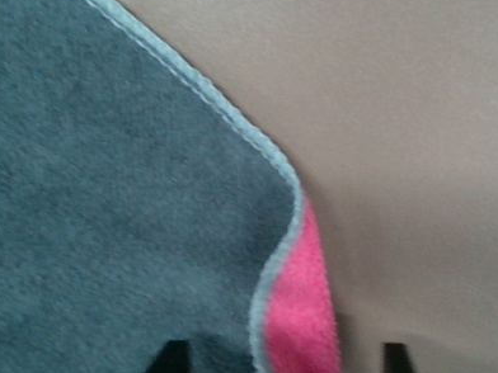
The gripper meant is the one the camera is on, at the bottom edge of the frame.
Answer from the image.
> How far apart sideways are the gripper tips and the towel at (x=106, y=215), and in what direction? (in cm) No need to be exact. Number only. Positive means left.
6
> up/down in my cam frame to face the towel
up
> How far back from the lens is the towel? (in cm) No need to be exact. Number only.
15
